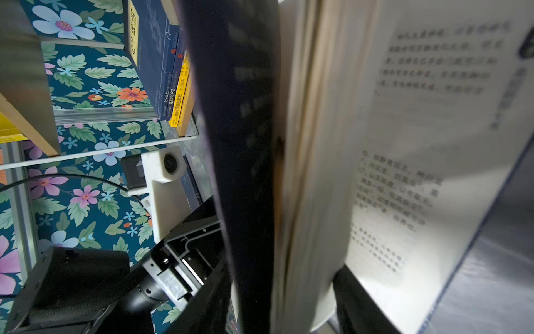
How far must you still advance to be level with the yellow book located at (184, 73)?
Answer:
~20.2 cm.
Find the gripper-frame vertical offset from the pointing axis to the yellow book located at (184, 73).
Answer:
7.3 cm up.
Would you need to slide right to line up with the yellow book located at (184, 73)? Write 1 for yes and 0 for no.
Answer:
0
